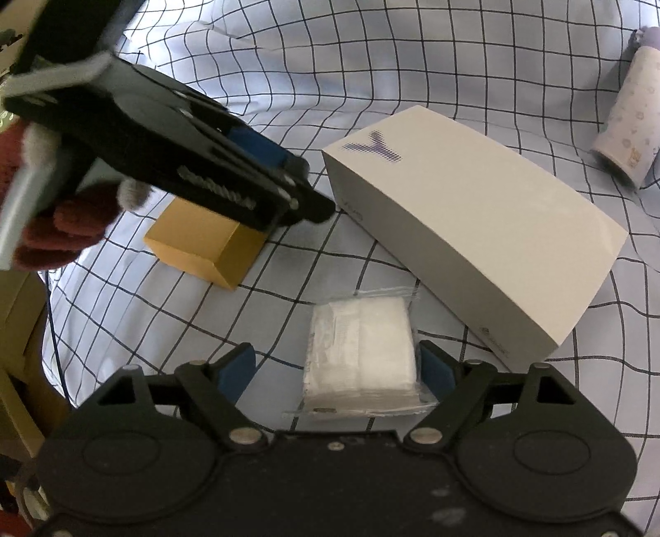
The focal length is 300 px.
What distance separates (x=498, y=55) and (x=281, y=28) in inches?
9.79

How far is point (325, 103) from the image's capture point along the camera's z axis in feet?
1.12

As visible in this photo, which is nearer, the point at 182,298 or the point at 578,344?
the point at 578,344

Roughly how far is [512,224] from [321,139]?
222 millimetres

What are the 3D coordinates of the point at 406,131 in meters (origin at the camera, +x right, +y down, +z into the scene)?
(0.045, -0.092, 0.186)

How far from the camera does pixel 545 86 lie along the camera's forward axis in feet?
0.75

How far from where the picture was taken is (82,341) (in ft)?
0.67

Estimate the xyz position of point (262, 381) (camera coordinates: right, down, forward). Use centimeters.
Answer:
(-4.0, 5.8, 15.5)

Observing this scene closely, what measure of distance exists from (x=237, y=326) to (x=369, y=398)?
0.355 feet

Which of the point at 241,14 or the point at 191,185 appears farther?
the point at 241,14

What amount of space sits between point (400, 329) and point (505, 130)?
0.838 feet

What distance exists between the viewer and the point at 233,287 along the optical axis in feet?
0.66

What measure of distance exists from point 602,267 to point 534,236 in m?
0.04

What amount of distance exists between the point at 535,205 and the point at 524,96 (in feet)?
0.73

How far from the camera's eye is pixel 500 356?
0.14 meters

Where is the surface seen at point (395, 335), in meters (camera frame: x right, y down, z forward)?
(0.023, 0.025, 0.121)

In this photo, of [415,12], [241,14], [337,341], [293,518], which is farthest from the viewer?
[241,14]

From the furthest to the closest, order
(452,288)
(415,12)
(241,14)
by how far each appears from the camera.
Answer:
1. (241,14)
2. (415,12)
3. (452,288)

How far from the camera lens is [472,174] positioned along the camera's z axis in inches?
5.97

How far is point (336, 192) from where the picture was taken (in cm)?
21.4

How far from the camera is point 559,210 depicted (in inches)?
5.01

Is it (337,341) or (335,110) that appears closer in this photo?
(337,341)

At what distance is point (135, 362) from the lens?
0.587 ft
